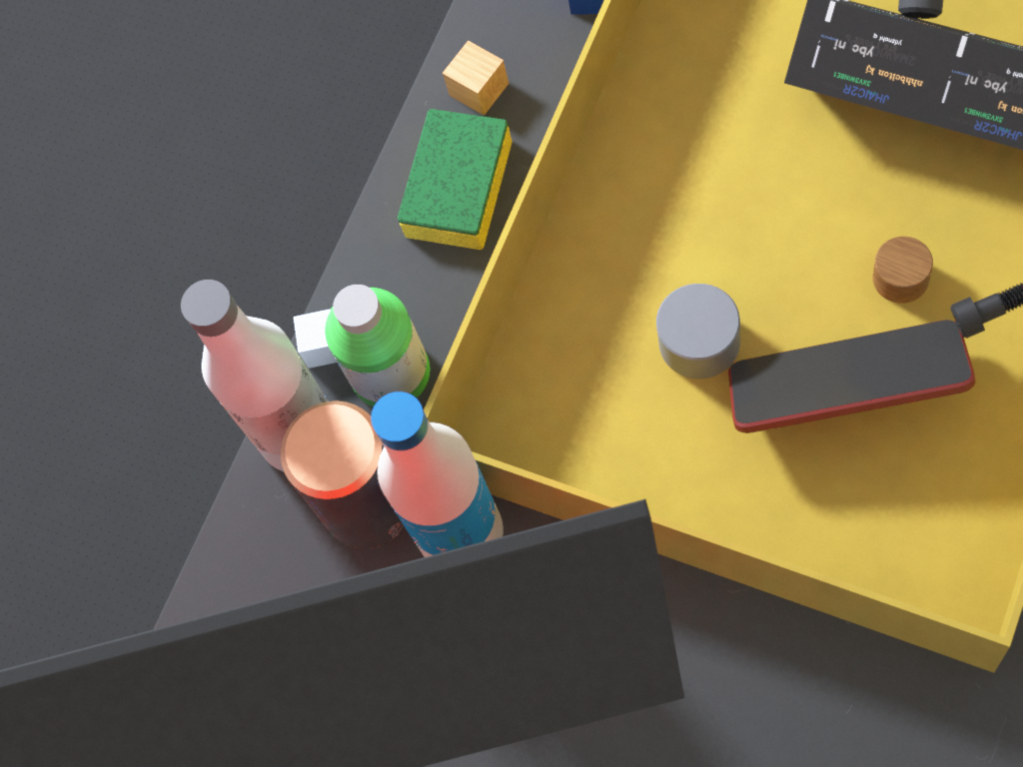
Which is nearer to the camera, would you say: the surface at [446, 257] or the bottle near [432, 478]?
The bottle near [432, 478]
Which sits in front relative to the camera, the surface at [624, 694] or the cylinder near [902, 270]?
The surface at [624, 694]
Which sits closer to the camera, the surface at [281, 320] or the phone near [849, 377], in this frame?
The phone near [849, 377]
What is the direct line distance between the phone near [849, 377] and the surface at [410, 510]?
About 1.0 ft
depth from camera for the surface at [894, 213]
About 4.1 ft
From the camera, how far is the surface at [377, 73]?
About 7.7 ft
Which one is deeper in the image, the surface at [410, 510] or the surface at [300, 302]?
The surface at [300, 302]
